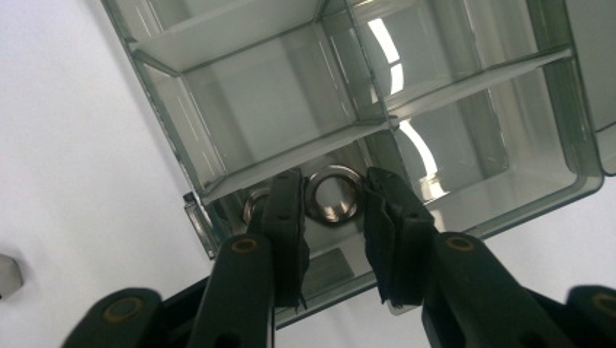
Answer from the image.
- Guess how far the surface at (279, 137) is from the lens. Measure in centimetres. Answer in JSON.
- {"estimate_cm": 13.6}
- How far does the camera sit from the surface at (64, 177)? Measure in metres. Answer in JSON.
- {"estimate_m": 0.130}
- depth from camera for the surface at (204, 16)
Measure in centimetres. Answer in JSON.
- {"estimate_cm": 8.9}
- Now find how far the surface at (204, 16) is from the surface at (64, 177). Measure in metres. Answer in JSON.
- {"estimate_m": 0.095}
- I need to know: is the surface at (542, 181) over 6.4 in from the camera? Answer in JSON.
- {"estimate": false}
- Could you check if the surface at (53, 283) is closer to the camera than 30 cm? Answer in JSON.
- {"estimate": true}
